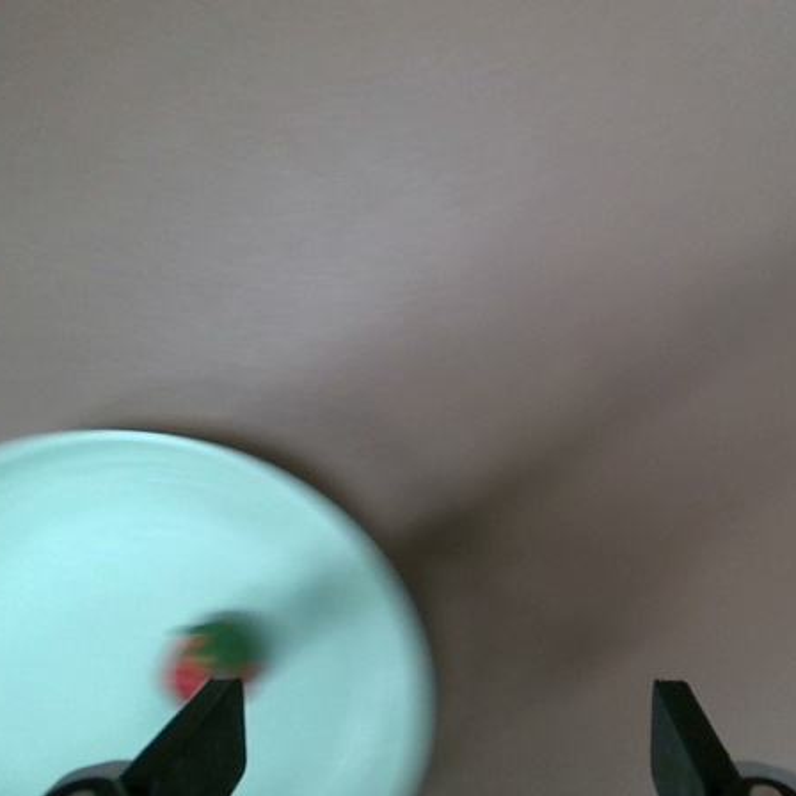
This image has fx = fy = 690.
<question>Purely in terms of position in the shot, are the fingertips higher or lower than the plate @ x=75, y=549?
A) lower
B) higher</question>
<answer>A) lower</answer>
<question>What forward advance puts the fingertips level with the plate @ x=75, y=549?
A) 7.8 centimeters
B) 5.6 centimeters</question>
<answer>A) 7.8 centimeters</answer>
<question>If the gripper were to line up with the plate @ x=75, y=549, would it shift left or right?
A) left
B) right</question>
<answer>A) left</answer>
